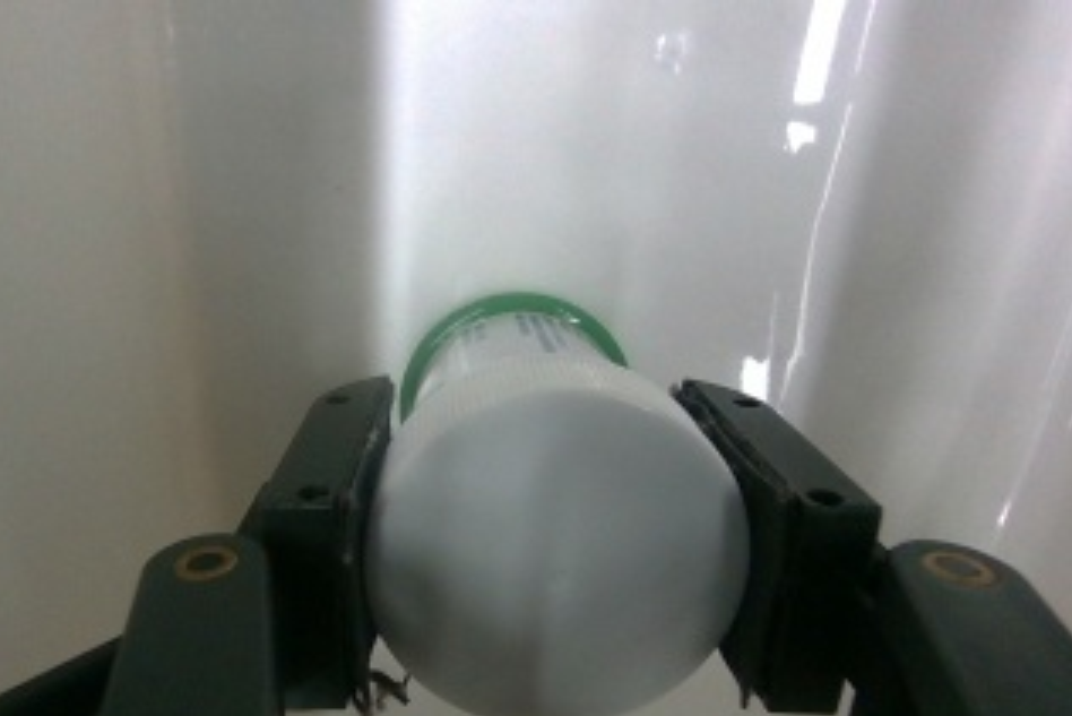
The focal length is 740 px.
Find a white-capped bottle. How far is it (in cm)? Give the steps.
Pixel: (554, 568)
Opposite edges: (400, 661), (666, 395)
Span in pixels = √((666 − 400)² + (661 − 395)²) = 376 px
Real span ≈ 4.0 cm
Distance from the camera = focal length × real span ÷ span in pixels = 740 × 4.0 ÷ 376 = 7.9 cm
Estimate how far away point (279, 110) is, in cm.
11.4
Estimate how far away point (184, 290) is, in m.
0.124
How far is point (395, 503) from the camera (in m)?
0.077
